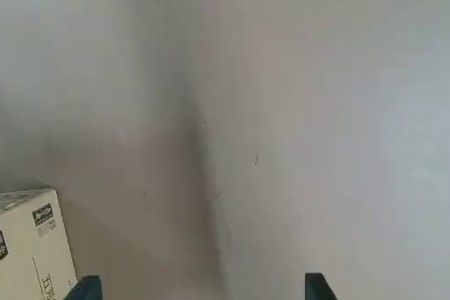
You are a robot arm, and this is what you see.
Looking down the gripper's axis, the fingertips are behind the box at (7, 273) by 276 mm.
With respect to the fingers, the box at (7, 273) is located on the left.
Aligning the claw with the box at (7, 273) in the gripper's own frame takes 277 mm left and 132 mm down.
